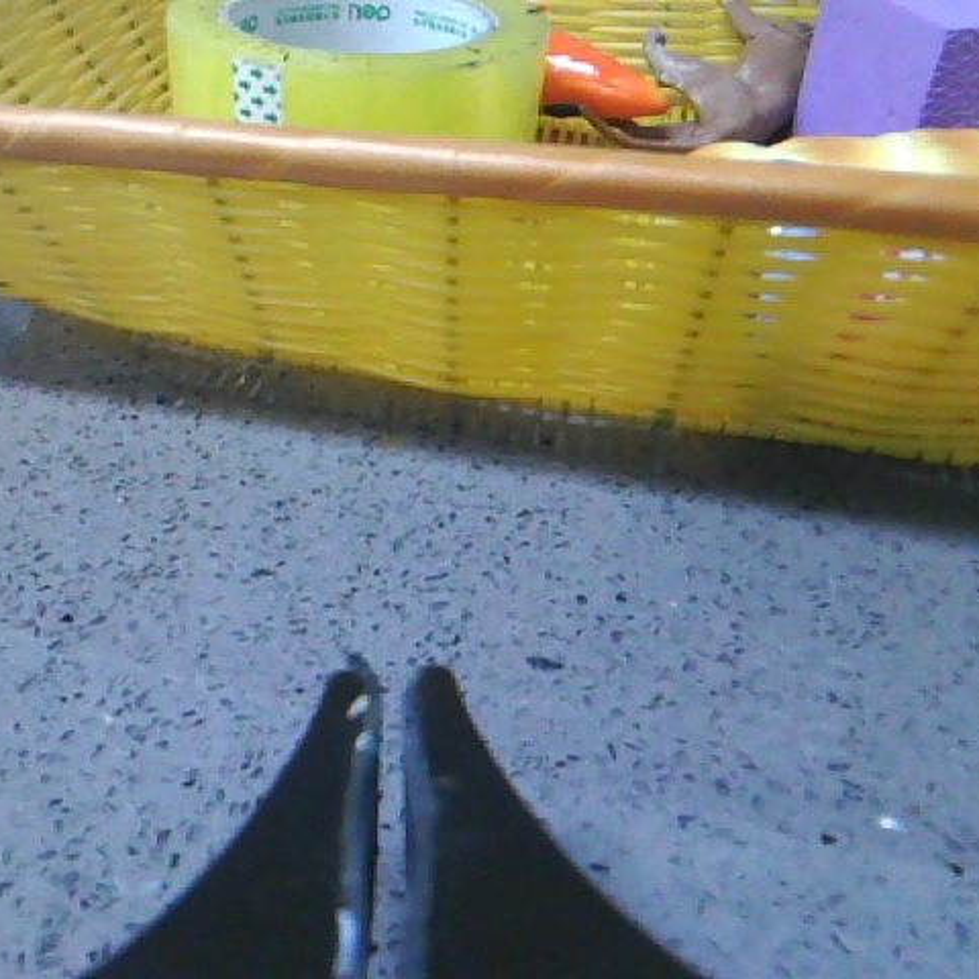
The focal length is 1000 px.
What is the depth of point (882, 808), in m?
0.154
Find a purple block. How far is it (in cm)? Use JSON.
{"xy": [896, 66], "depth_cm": 28.4}
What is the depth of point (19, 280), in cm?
23.7
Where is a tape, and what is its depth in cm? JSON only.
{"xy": [376, 66], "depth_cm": 25.2}
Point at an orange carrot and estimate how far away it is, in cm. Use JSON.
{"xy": [584, 76], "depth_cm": 33.9}
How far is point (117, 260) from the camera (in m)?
0.213
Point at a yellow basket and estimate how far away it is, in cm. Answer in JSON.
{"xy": [806, 304], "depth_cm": 17.5}
